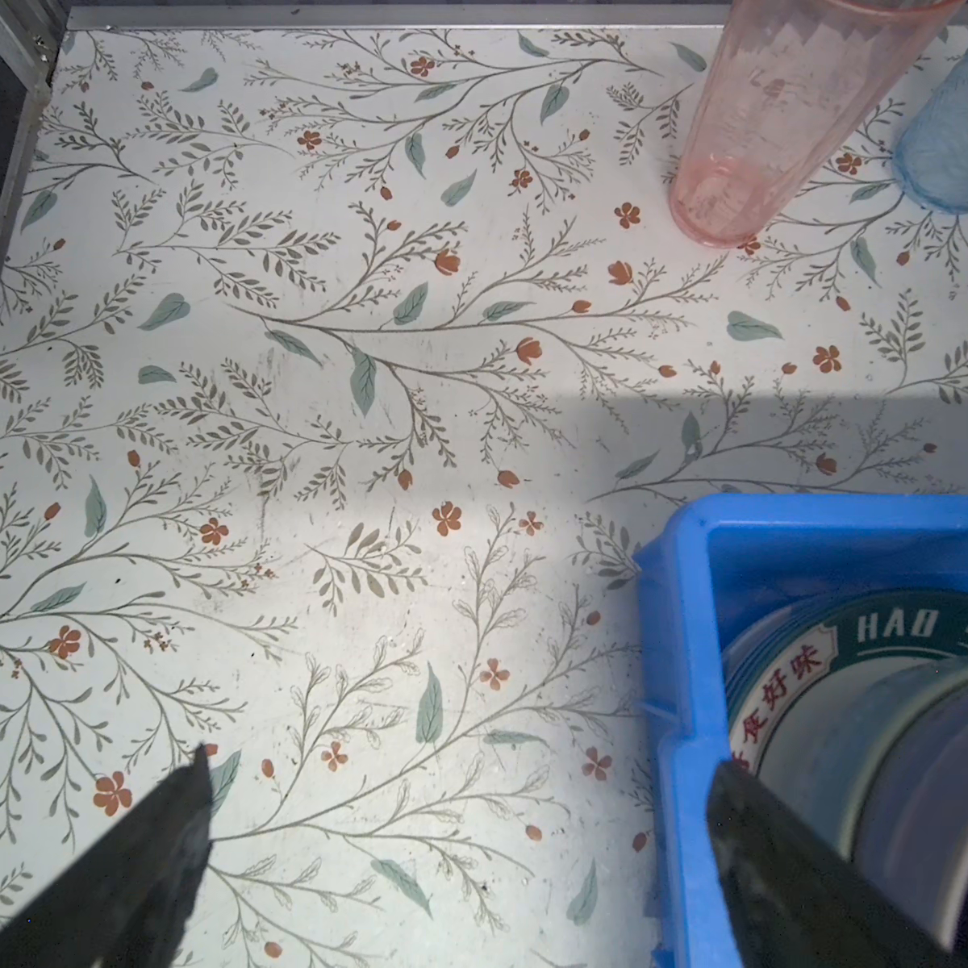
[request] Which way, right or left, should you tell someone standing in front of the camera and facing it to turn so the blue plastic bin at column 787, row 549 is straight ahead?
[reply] left
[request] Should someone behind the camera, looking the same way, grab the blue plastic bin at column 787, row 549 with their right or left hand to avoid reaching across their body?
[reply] right
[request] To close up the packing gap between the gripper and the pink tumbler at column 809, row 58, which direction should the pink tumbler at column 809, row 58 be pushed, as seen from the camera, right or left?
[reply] left
